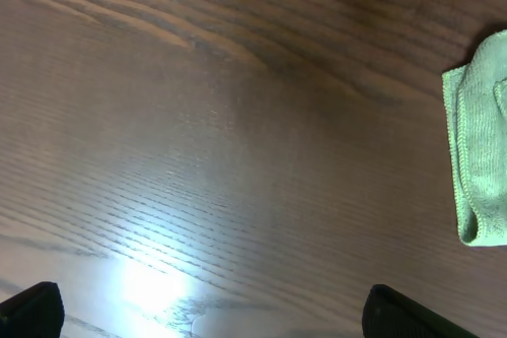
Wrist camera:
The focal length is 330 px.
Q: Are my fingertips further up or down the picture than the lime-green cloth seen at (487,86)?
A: Down.
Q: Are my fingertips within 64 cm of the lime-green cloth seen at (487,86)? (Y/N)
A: Y.
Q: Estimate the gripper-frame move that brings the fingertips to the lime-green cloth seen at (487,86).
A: Right by 19.9 cm; up by 3.2 cm; forward by 16.9 cm.
